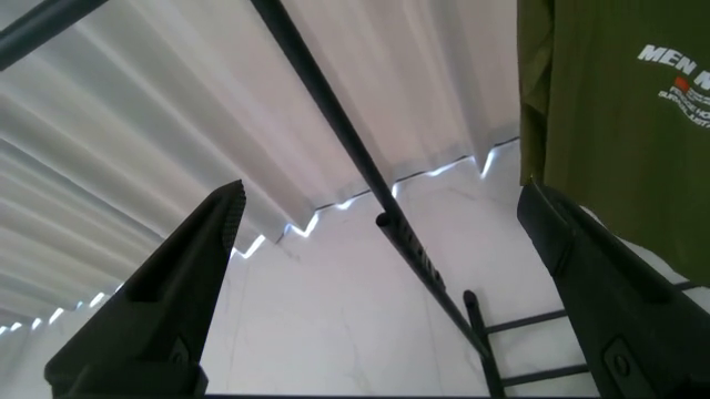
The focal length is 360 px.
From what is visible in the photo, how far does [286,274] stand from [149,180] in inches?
25.67

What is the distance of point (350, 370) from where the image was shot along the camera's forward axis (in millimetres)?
1174

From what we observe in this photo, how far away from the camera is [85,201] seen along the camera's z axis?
4.373 feet

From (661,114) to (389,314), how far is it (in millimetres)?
974

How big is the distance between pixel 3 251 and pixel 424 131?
1.941 meters

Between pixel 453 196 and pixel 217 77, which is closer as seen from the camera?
pixel 217 77

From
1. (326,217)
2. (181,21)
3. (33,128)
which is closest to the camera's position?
(181,21)

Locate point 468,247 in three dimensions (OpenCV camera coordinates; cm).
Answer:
(40.3, 15.5, 124.0)

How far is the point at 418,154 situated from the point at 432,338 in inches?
27.15

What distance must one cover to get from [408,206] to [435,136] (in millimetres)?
296

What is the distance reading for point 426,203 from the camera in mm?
1421

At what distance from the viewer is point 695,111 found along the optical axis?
0.385 m

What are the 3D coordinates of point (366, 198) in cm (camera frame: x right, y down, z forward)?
(6.2, -1.8, 156.5)

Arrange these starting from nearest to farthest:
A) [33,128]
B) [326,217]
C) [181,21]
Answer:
[181,21], [33,128], [326,217]

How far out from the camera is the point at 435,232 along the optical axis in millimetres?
1335

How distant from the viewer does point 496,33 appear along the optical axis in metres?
1.050

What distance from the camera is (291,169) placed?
142.8 centimetres

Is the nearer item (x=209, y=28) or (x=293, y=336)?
(x=209, y=28)

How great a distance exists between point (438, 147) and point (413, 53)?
0.425m

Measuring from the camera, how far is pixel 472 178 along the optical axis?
1.388 m

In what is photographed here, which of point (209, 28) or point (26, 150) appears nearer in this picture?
point (209, 28)

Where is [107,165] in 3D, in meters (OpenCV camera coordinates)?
(-0.875, -0.134, 1.260)

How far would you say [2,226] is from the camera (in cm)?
147.7
